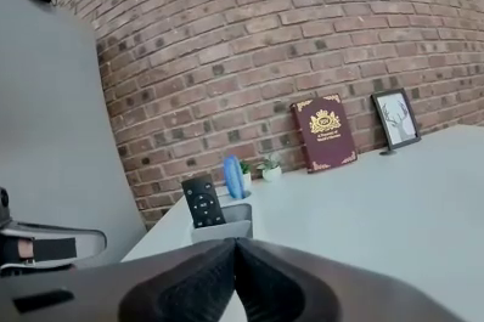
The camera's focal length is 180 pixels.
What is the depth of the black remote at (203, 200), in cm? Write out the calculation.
Actual span ≈ 4.1 cm
Endpoints: (188, 206), (216, 197)
Apparent span = √((216 − 188)² + (206 − 197)²) = 29 px
Depth = focal length × actual span / apparent span = 180 × 4.1 / 29 = 25.4 cm
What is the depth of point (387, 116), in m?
0.540
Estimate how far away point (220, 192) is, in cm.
61.7
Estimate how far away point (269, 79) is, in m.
0.600
